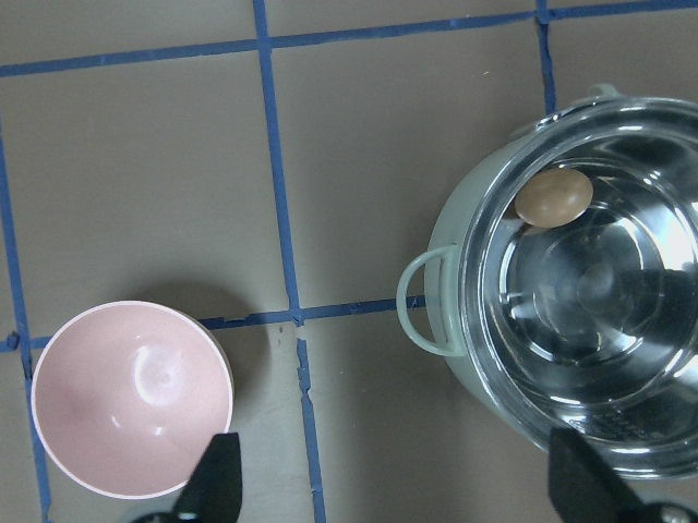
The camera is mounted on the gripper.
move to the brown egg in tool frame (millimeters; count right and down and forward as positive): (+144, -84, +235)
